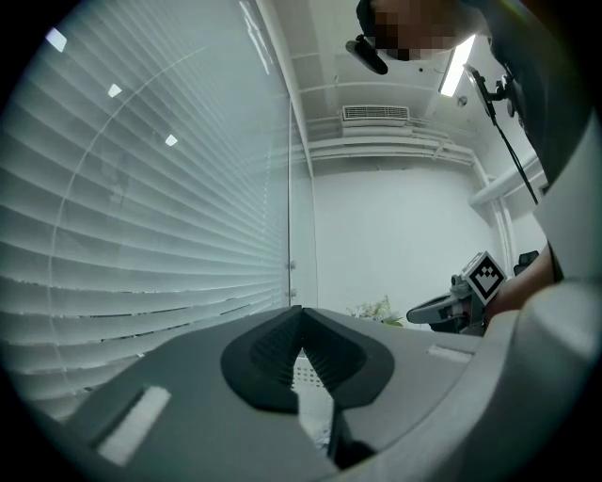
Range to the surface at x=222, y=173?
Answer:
0.8 feet
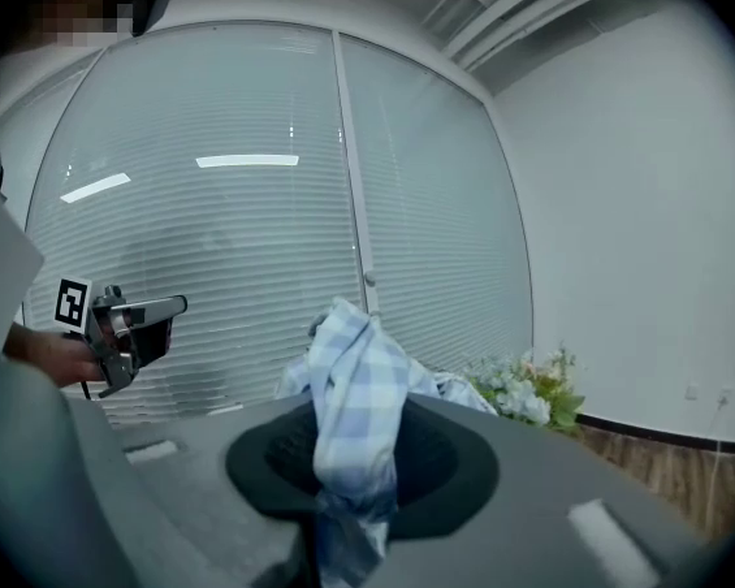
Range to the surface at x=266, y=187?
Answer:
1.4 feet
